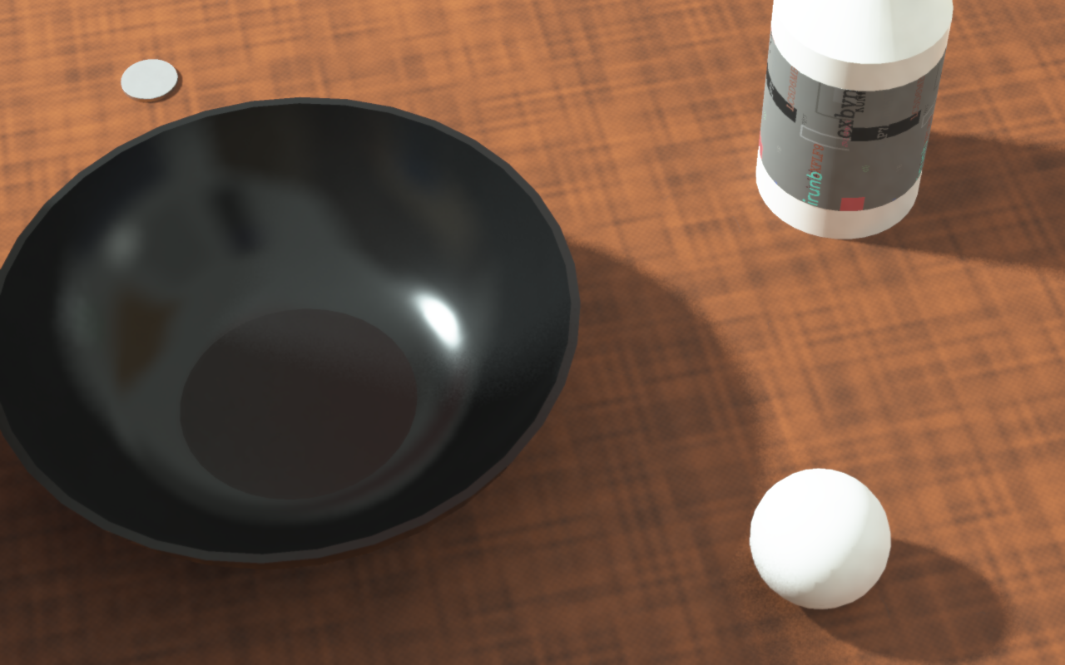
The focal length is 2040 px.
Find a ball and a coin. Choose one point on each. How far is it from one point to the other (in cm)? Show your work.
Ball: at (819, 539), depth: about 60.6 cm
Coin: at (149, 81), depth: about 78.4 cm
Difference in the image plane: about 28.1 cm
Depth difference = 78.4 - 60.6 = 17.8 cm
Distance = sqrt(difference in the image plane^2 + depth difference^2) = sqrt(28.1^2 + 17.8^2) = 33.3 cm
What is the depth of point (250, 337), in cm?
70.2
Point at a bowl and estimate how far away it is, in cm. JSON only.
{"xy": [284, 332], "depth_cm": 70.3}
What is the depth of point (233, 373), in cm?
69.3
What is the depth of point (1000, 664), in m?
0.623
